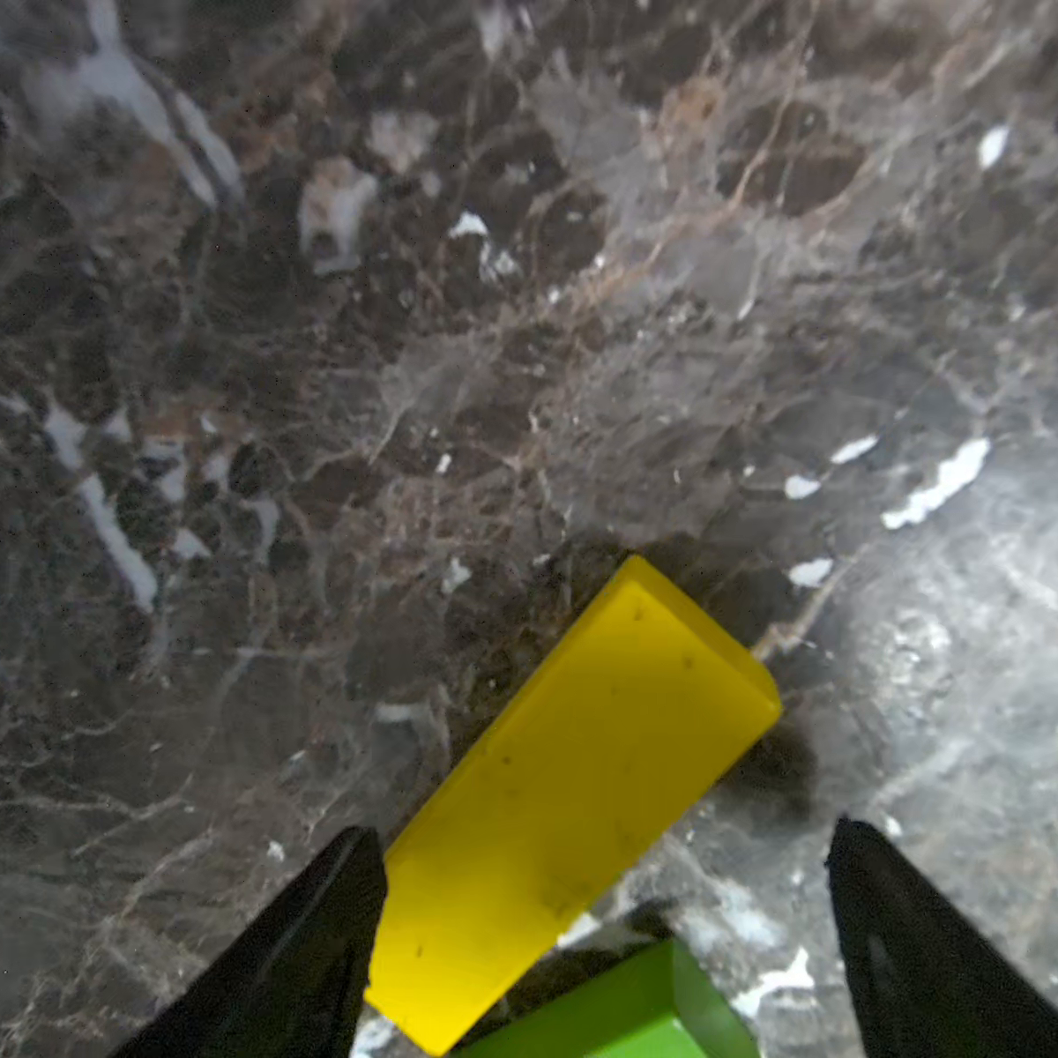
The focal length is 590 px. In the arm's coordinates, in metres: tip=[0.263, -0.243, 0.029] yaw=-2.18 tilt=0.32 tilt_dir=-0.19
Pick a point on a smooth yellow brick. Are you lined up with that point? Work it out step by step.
Smooth yellow brick: pixel (569, 795)
Spot straight below the gripper: (597, 849)
Offset right in the picture ≈ -0.004 m
Offset up in the picture ≈ 0.009 m
Picture right, in the arm's axes = (cos(yaw), sin(yaw)) = (cos(-2.18), sin(-2.18)) = (-0.572, -0.820)
Picture up, in the arm's axes = (-sin(yaw), cos(yaw)) = (0.820, -0.572)
Move = offset right · picture right + offset up · picture up = -0.004 · (-0.572, -0.820) + 0.009 · (0.820, -0.572) = (0.010, -0.002) m
New position = tip + move = (0.263, -0.243) + (0.010, -0.002) = (0.273, -0.245) m
Distance to move = √(0.010² + (-0.002)²) = 0.010 m
Lined up (within 0.02 m)? 0.010 < 0.02, so yes
